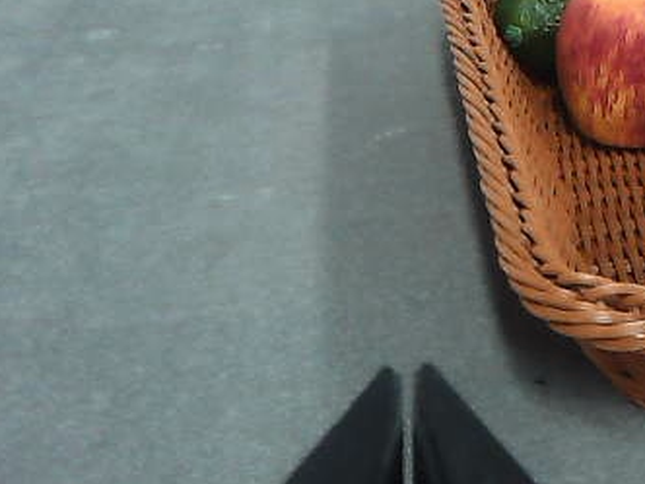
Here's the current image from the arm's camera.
**What's the camera depth reading for the surface at (103, 16)?**
I'd say 21.8 inches.

**Tell me how far it is between the surface at (420, 127) and the surface at (230, 232).**
Just about 4.1 inches.

**Is the surface at (430, 432) less than 5.9 inches away from where the picture was taken? True or false?**
true

